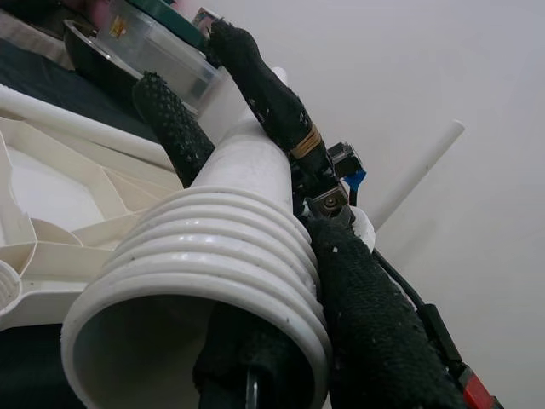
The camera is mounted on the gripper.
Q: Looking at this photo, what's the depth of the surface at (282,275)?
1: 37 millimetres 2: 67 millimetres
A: 2
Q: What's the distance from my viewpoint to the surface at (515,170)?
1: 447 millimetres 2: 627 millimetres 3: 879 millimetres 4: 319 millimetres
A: 2
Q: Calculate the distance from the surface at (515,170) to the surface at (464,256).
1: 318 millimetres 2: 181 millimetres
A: 2
